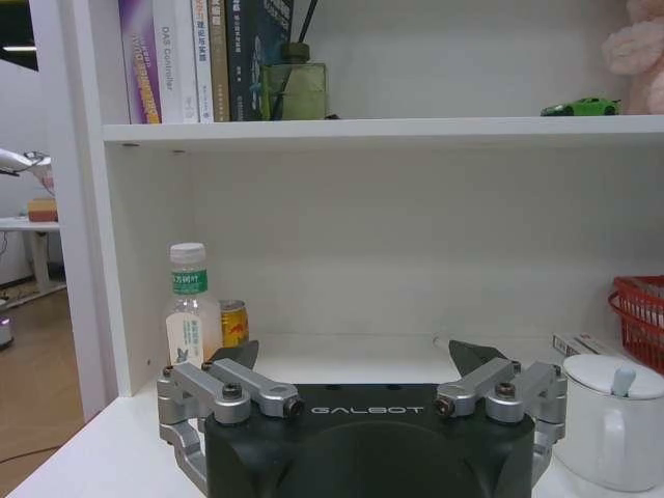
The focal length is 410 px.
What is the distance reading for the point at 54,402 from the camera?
1.897 m

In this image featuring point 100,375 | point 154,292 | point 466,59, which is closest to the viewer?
point 154,292

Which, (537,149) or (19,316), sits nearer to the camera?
(537,149)

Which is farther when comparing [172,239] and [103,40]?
[172,239]

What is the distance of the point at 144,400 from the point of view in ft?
1.720

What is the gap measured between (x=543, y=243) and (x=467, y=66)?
12.53 inches

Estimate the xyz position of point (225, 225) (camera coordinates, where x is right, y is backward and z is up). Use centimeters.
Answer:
(-19.0, -72.7, 5.2)

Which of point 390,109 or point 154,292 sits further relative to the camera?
point 390,109

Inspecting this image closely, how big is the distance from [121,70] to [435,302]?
58.9 centimetres

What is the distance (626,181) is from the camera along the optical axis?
2.178ft

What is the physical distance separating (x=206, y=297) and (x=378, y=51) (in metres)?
0.470

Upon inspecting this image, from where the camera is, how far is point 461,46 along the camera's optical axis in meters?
0.645

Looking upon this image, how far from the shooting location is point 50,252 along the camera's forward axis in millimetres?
3808

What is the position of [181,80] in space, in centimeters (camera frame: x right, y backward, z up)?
(-19.0, -50.9, 21.9)

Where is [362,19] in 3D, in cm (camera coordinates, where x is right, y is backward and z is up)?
(4.8, -64.9, 37.7)

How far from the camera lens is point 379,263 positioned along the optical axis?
2.358ft

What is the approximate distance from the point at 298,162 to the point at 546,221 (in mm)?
431

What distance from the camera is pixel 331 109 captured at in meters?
0.680

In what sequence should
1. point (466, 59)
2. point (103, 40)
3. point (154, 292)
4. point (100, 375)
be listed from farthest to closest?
1. point (100, 375)
2. point (466, 59)
3. point (154, 292)
4. point (103, 40)

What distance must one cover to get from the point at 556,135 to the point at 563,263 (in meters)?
0.317

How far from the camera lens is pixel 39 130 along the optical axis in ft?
12.039

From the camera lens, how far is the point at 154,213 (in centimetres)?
59.1

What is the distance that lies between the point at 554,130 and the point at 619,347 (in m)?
0.438
